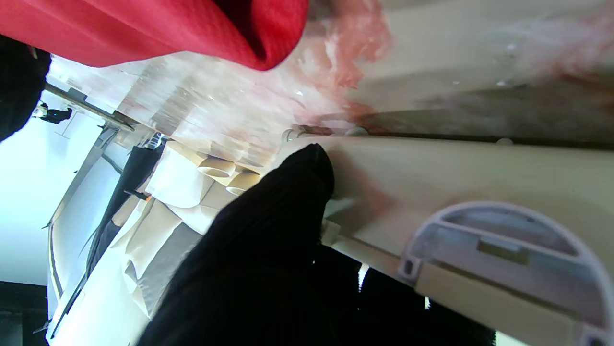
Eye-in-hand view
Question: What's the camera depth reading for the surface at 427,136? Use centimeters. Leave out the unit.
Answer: 13.8

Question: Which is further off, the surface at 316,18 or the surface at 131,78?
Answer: surface at 131,78

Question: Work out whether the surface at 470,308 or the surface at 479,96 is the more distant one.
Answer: surface at 479,96

